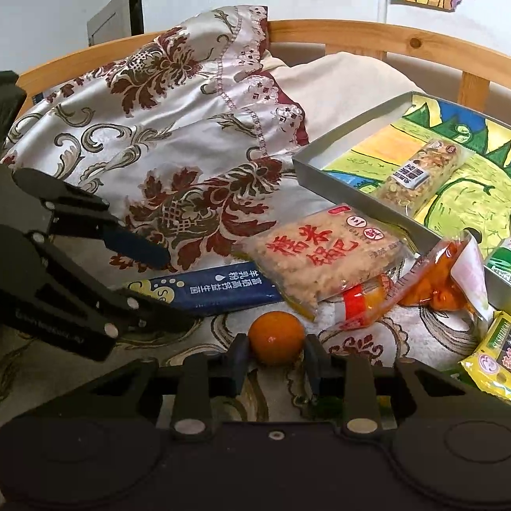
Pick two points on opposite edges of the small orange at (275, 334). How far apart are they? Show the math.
Real size ≈ 2.8 cm
Edge pixels: (272, 311), (281, 365)
Size in pixels = √((281 − 272)² + (365 − 311)²) = 55 px
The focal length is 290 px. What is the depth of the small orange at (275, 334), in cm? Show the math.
Depth = focal length × real size / size in pixels = 290 × 2.8 / 55 = 14.8 cm
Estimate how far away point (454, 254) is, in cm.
15.4
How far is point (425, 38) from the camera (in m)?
0.308
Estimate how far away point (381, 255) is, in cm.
19.1
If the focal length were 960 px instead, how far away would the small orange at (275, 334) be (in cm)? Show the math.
Depth = focal length × real size / size in pixels = 960 × 2.8 / 55 = 48.9 cm
